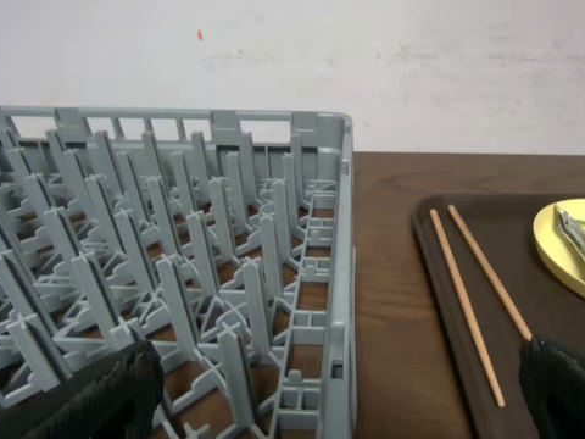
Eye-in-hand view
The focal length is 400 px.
### Quick one: lateral offset from the jaws to the wooden chopstick at (434, 214)? Round it.
Right by 11cm.

### how far ahead along the gripper direction is the wooden chopstick at (434, 214)
Round it.
33cm.

